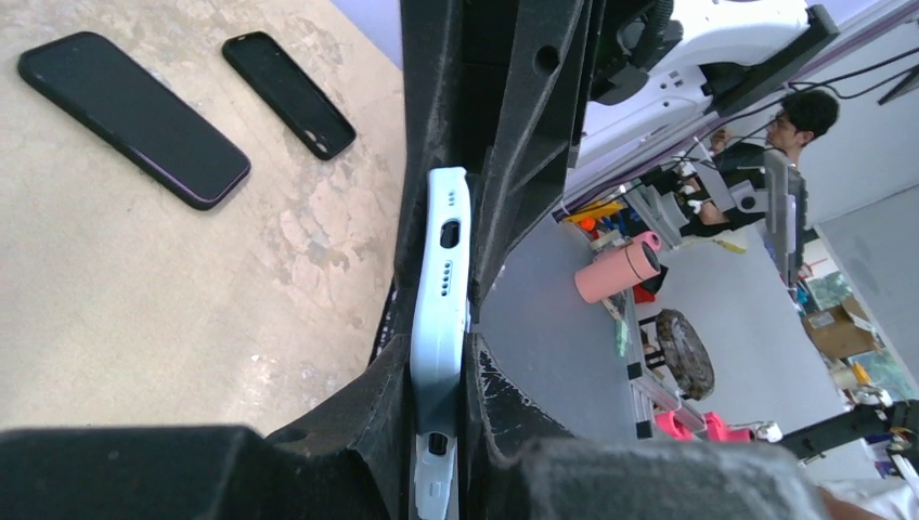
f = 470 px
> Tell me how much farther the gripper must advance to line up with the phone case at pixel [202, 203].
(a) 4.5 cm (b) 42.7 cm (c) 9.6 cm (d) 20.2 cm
d
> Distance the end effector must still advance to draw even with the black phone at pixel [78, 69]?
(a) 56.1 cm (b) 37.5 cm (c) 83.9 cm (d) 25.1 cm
d
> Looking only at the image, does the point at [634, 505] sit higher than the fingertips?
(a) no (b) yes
a
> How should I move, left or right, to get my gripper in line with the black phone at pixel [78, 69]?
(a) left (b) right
a
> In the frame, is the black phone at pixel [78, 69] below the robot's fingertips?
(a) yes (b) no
b
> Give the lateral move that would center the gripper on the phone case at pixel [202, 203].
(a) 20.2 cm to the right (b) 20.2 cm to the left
b
